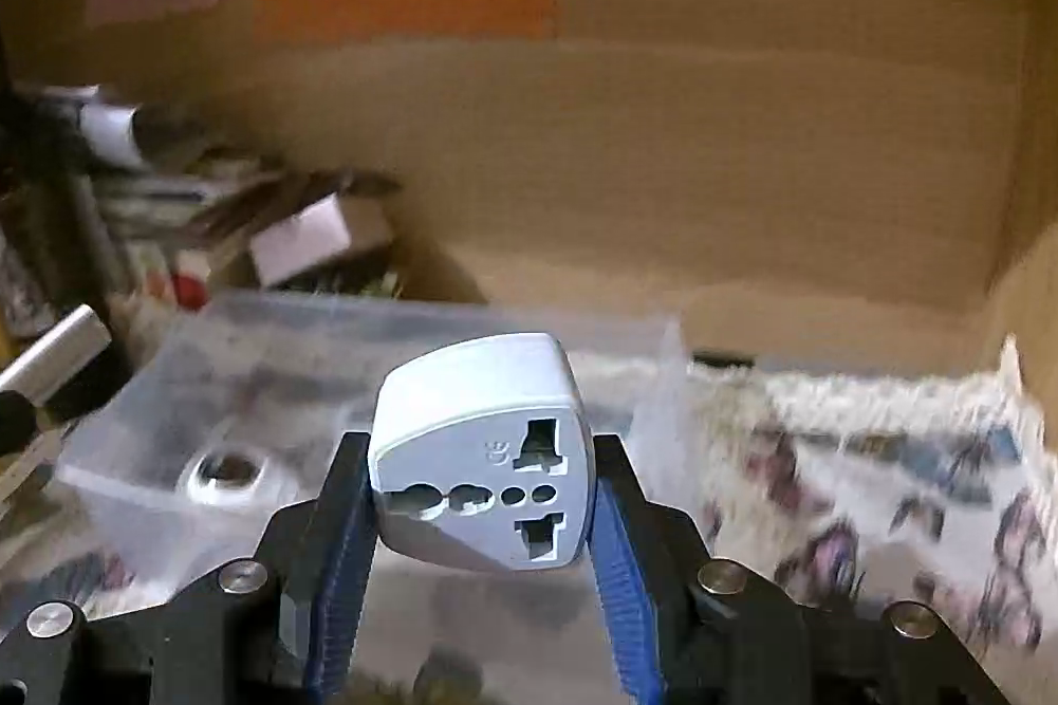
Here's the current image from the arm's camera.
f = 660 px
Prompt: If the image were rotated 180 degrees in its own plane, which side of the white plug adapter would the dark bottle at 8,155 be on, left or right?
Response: right

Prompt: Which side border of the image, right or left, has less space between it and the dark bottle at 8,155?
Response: left

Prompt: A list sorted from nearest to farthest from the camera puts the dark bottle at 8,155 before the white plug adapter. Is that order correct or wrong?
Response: wrong

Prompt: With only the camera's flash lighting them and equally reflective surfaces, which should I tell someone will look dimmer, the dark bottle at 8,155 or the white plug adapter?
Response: the dark bottle

